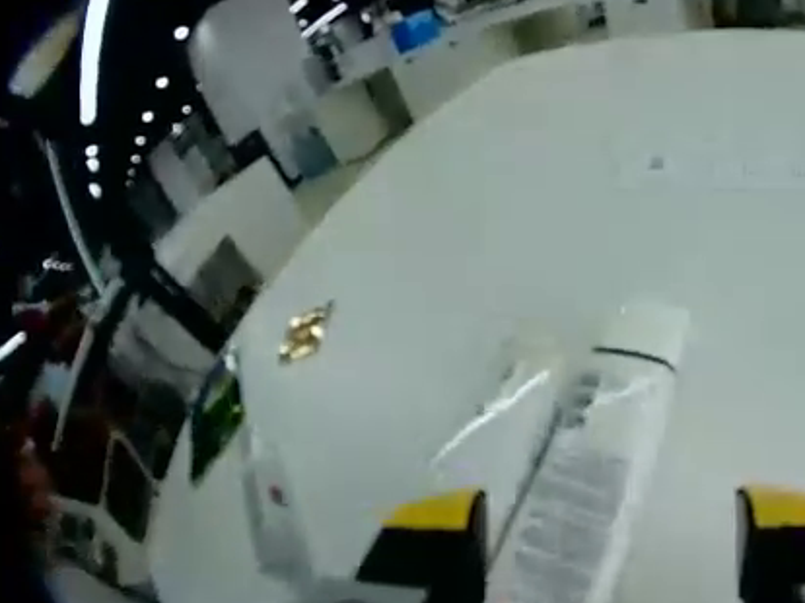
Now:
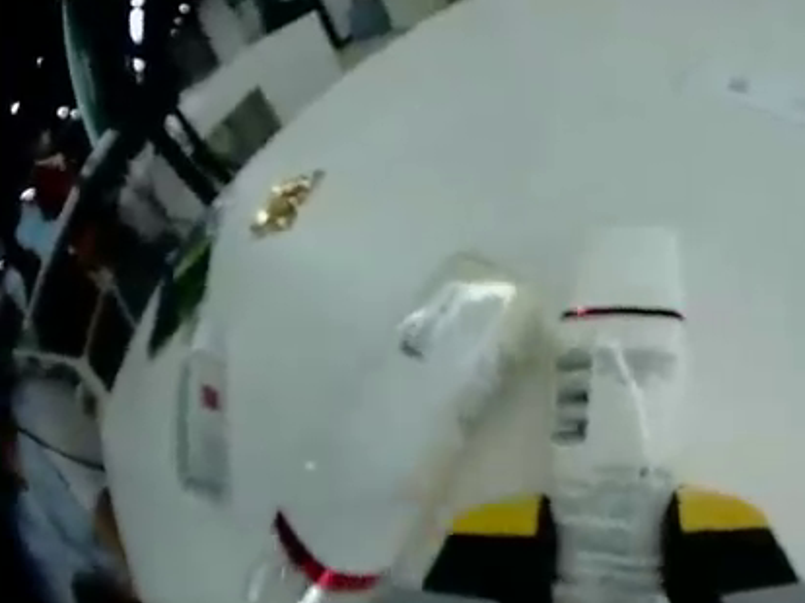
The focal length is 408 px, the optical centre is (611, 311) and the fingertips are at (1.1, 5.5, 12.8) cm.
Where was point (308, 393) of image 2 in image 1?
[375, 478]
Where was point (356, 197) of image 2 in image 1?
[371, 317]
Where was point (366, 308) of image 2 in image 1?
[412, 402]
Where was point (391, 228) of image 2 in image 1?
[415, 337]
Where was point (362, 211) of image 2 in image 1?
[384, 328]
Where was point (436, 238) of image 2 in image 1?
[457, 338]
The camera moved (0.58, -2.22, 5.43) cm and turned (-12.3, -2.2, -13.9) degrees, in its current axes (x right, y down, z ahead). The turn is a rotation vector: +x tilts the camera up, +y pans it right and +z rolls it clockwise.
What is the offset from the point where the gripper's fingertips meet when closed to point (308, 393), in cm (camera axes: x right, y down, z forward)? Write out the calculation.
Match in image 1: (375, 478)
Lens distortion: too large to triangulate
Estimated depth ≈ 15.8 cm
Right of the camera ≈ -15.0 cm
Down from the camera ≈ 4.1 cm
From the fingertips = (right, down, depth) − fingertips = (-15.0, 4.1, 15.8) − (1.1, 5.5, 12.8) = (-16.1, -1.4, 3.0) cm
Between the fingers? no
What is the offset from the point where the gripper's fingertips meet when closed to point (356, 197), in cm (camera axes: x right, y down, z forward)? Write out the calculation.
Match in image 1: (371, 317)
Lens distortion: too large to triangulate
Estimated depth ≈ 22.9 cm
Right of the camera ≈ -17.2 cm
Down from the camera ≈ -7.7 cm
From the fingertips = (right, down, depth) − fingertips = (-17.2, -7.7, 22.9) − (1.1, 5.5, 12.8) = (-18.3, -13.2, 10.1) cm
Between the fingers? no
